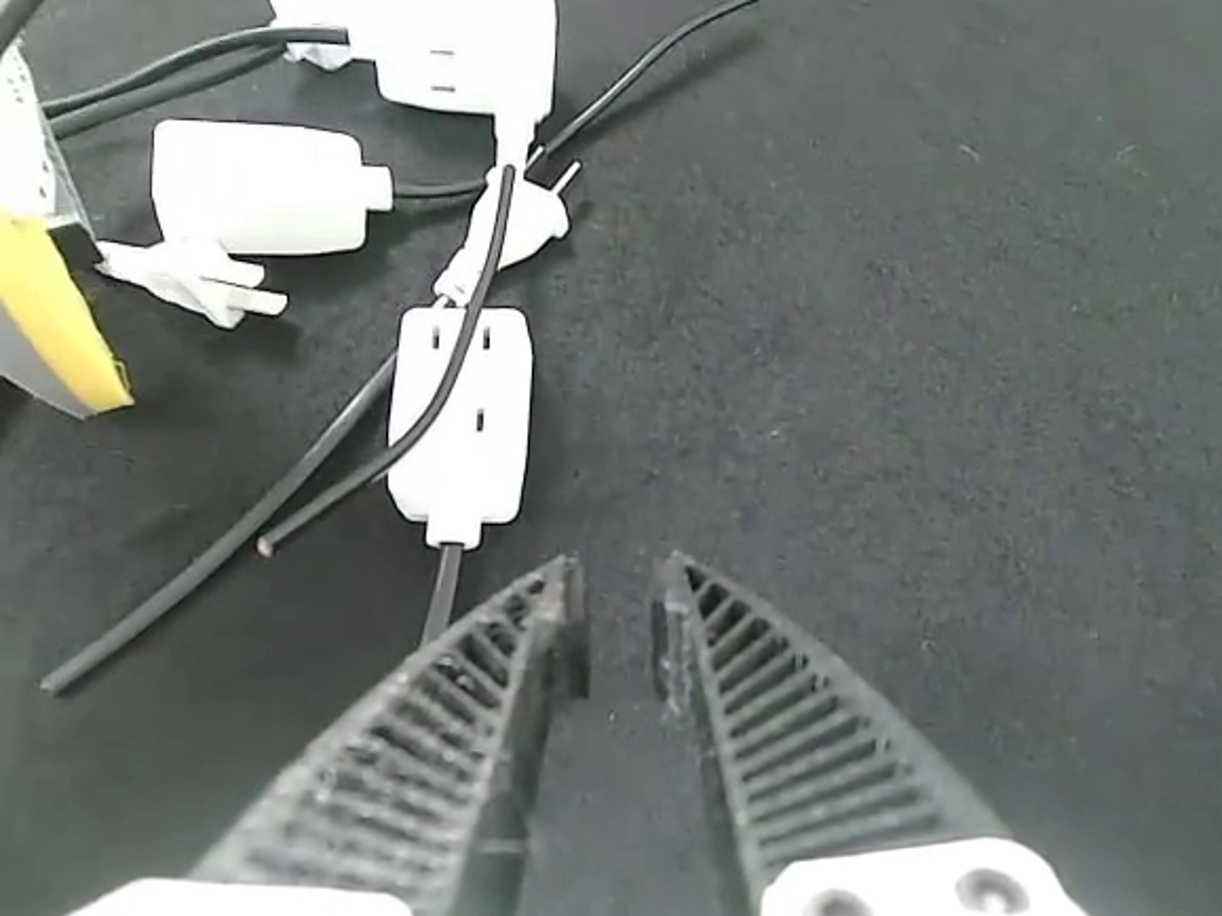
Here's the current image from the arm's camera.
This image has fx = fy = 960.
[request] Looking at the picture, what's the actual width of the white adapter located at (260,188) (millimeters)?
[reply] 33mm
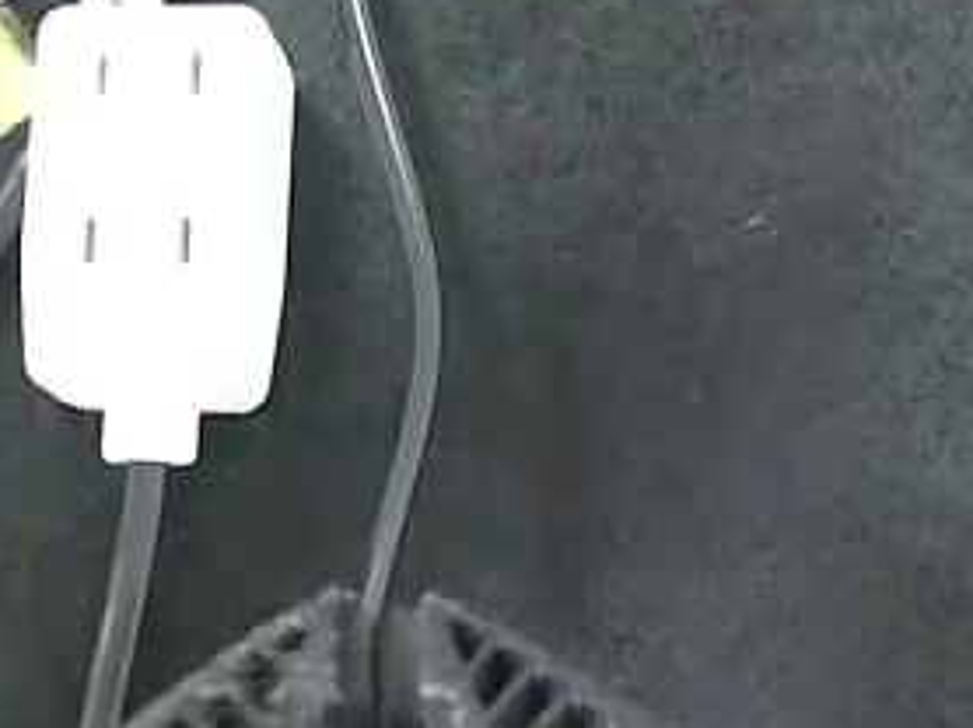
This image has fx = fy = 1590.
[request] Looking at the picture, what's the actual width of the white plug located at (155,222) (millimeters)?
[reply] 31mm
